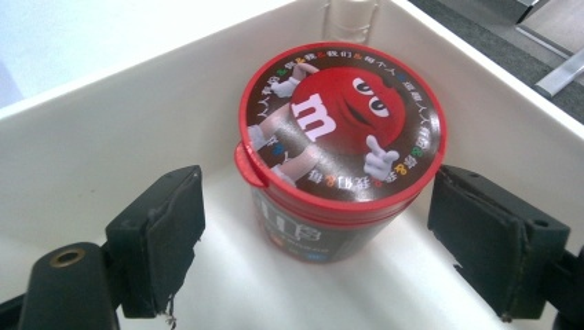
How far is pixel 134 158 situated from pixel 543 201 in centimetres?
15.1

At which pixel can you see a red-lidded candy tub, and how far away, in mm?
(340, 153), 83 mm

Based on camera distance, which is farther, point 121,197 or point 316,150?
point 121,197

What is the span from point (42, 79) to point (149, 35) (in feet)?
0.246

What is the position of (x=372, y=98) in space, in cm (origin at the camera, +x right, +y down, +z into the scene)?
(2.5, -2.1, 9.3)

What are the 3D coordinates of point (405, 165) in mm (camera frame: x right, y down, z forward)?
(32, 0, 83)

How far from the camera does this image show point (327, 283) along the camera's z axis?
5.38 inches

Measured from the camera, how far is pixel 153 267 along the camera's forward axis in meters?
0.065

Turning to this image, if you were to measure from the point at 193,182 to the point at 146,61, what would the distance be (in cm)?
4.3

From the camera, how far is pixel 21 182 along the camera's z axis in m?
0.098

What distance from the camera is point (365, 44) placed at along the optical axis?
130 mm

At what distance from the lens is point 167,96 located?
109mm

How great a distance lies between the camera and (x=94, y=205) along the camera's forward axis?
0.410 feet

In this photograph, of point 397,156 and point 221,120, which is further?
point 221,120

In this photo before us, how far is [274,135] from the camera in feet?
0.285

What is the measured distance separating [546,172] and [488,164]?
18mm

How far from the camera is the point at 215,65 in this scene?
0.111 m

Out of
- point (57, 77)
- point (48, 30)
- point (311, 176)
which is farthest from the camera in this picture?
point (48, 30)
